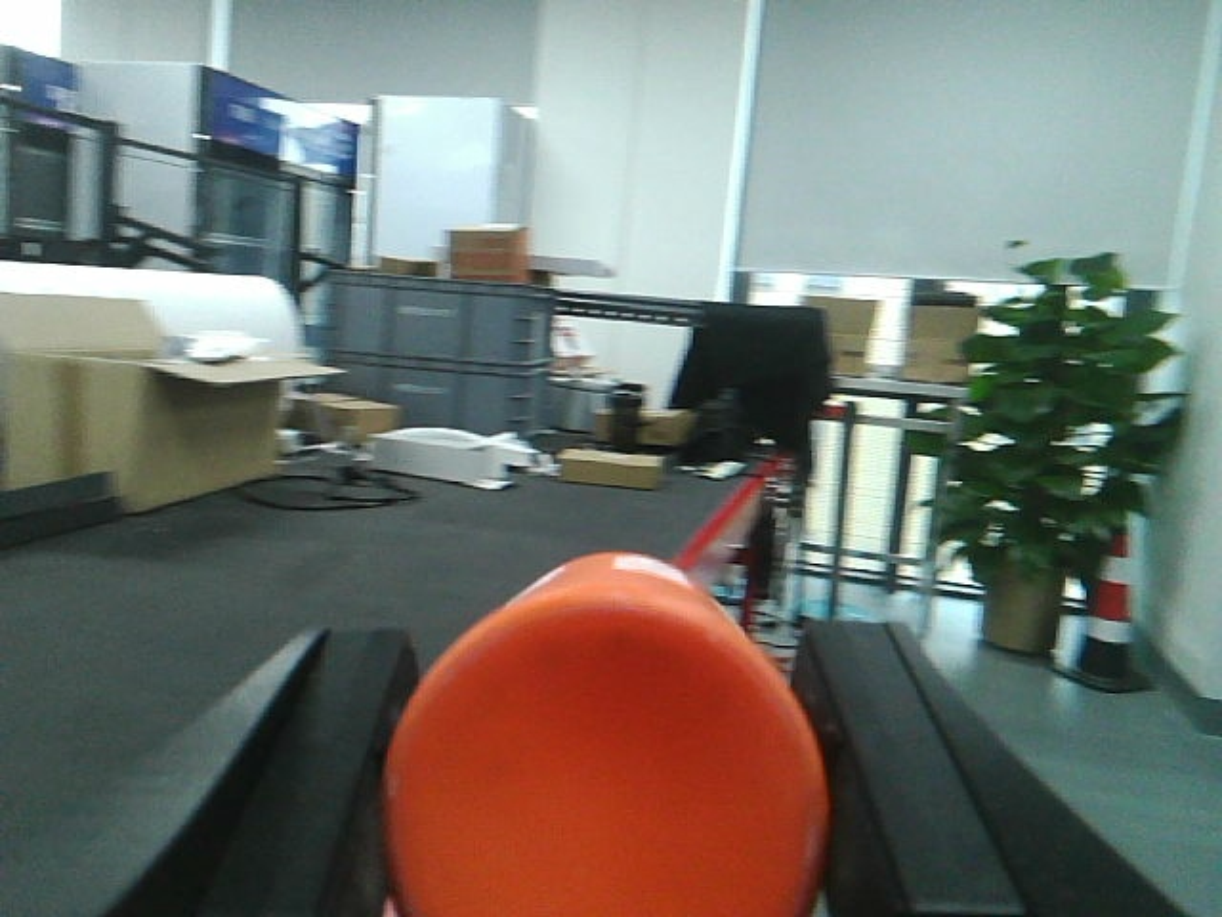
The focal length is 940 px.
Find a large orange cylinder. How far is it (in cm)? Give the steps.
Position in the image: (600, 755)
Edge pixels: (396, 735), (812, 735)
Size in pixels = 812 − 396 = 416 px
Actual size ≈ 4.1 cm
Depth = focal length × actual size / size in pixels = 940 × 4.1 / 416 = 9.3 cm
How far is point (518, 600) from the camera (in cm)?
9.8
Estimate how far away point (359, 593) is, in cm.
102.4
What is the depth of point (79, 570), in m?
1.04
